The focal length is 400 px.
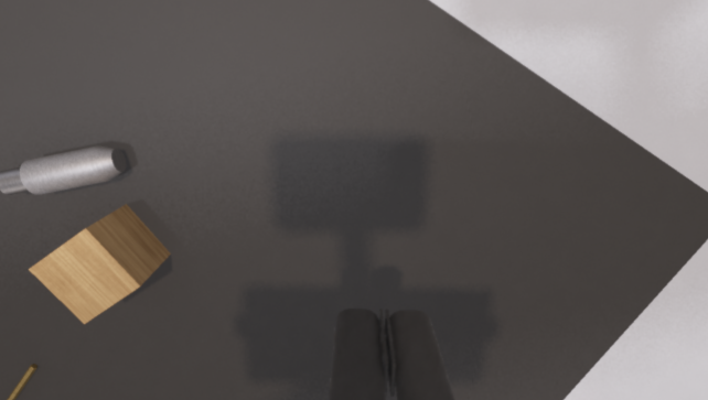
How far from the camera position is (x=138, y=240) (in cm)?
17.4

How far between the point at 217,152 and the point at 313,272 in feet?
0.239

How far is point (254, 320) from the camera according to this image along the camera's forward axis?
20.2cm

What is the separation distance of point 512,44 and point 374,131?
0.225 feet

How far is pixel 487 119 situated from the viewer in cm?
17.6

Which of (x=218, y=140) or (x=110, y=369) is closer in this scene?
(x=218, y=140)

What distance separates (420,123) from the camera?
0.175 metres

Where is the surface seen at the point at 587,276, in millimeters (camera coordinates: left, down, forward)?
(-117, 38, 201)

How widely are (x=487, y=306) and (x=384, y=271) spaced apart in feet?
0.189

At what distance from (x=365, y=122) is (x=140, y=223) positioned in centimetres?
11.3

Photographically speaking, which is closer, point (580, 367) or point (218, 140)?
point (218, 140)

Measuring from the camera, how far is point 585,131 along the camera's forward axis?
0.179 m

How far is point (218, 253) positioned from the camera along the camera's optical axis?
0.623ft

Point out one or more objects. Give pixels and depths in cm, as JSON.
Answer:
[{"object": "cube", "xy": [102, 263], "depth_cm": 15.6}, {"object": "plug", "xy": [63, 171], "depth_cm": 15.9}]

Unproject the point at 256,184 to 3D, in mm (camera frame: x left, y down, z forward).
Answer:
(45, -7, 180)

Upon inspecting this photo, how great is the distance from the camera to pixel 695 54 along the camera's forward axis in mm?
171

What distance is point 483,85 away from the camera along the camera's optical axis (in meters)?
0.171
